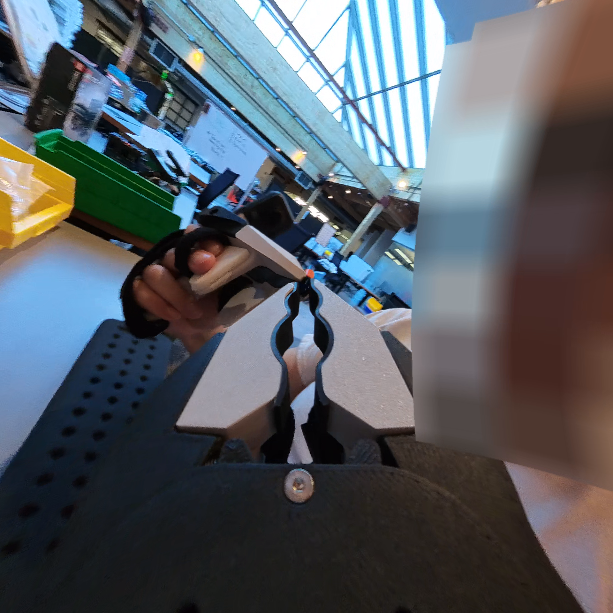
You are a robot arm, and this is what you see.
**Question:** What's the front-to-back distance from the green bin at (109, 189) to pixel (122, 122), relative to the camera in meters?
**Answer:** 0.929 m

**Question:** What's the front-to-back distance from the white desk at (49, 298) to pixel (101, 101), relative to the camera in meters?
**Answer:** 0.621 m

**Question:** What's the front-to-back distance from pixel (200, 446) to pixel (560, 563), relative to the camera in meters?
**Answer:** 0.112 m

**Question:** What's the front-to-back distance from pixel (263, 218) to pixel (294, 333), relative to the camera in meters?
**Answer:** 2.590 m

**Question:** Let me know the depth of pixel (280, 300). Give it in meters.
**Answer:** 0.115 m

**Question:** The white desk at (49, 298) and the green bin at (109, 189): distance in meters?
**Answer:** 0.332 m

